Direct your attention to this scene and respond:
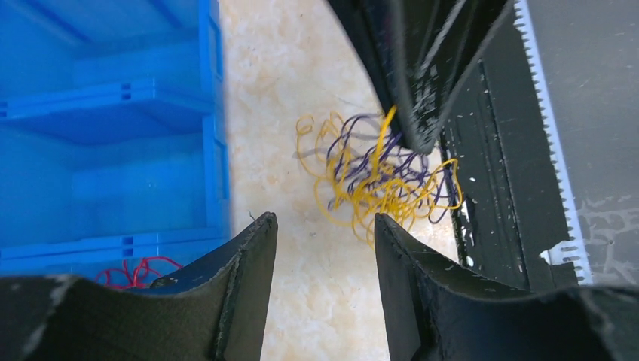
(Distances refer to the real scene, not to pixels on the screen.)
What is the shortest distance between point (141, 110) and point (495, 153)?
40.1cm

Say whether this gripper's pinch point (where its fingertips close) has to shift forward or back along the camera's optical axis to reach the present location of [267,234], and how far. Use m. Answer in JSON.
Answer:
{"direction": "back", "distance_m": 0.026}

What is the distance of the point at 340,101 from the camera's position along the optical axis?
0.414m

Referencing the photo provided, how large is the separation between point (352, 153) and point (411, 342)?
330 mm

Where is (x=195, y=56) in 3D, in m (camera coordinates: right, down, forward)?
(-0.176, -0.169, 0.441)

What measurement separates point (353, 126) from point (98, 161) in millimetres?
344

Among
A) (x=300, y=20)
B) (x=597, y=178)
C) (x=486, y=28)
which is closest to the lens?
(x=486, y=28)

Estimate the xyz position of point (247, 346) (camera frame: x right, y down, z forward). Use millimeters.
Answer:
(-23, 48, 94)

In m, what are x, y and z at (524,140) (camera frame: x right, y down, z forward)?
(0.235, -0.047, 0.379)

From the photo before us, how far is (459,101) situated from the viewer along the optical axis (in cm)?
39.7

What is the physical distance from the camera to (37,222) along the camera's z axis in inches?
14.73

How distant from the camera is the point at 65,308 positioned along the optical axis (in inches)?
1.32

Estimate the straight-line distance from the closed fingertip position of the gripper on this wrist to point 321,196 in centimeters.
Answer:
25.1

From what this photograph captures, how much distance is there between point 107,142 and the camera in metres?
0.430

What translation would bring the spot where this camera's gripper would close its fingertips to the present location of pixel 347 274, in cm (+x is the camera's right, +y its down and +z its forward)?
(2.6, 9.2, 23.7)

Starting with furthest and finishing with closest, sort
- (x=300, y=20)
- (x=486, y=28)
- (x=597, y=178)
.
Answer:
(x=300, y=20) > (x=597, y=178) > (x=486, y=28)

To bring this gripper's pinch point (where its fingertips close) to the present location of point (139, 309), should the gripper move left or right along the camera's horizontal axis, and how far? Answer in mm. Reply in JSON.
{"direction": "left", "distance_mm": 25}

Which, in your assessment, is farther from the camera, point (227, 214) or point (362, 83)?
point (362, 83)

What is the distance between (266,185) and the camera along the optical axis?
409 mm

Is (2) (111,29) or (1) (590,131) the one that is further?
(2) (111,29)

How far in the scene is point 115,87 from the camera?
1.055ft

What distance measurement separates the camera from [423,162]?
0.391 meters

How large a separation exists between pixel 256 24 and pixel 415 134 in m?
0.380

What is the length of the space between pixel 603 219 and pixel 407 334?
39.8 cm

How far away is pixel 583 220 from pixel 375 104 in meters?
0.272

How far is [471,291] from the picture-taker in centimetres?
6.6

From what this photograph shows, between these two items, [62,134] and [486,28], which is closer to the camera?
[486,28]
